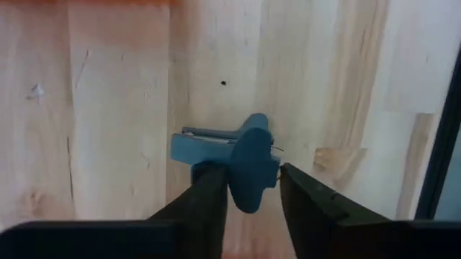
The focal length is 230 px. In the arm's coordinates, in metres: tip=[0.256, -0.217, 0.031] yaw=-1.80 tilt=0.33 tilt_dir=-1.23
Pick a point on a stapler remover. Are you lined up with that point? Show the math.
Stapler remover: pixel (202, 147)
Spot straight below the gripper: (254, 173)
Offset right in the picture ≈ -0.024 m
Offset up in the picture ≈ 0.014 m
Picture right, in the arm's axes = (cos(yaw), sin(yaw)) = (cos(-1.80), sin(-1.80)) = (-0.227, -0.974)
Picture up, in the arm's axes = (-sin(yaw), cos(yaw)) = (0.974, -0.227)
Move = offset right × picture right + offset up × picture up = -0.024 × (-0.227, -0.974) + 0.014 × (0.974, -0.227) = (0.019, 0.020) m
Goal = tip + move = (0.256, -0.217) + (0.019, 0.020) = (0.275, -0.197) m
Length of the move = √(0.019² + 0.020²) = 0.028 m
Lined up (within 0.02 m)? 0.028 ≥ 0.02, so no
